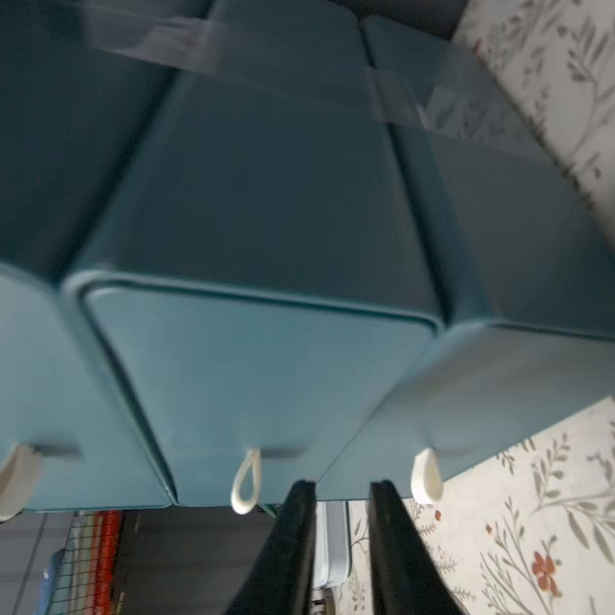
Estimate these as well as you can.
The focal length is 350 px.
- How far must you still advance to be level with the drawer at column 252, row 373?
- 0.6 cm
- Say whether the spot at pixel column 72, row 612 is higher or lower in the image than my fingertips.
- lower
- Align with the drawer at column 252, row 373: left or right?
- left
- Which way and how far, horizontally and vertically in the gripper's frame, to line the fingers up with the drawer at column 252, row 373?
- left by 2.4 cm, up by 3.5 cm
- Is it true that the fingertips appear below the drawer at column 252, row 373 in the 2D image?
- yes
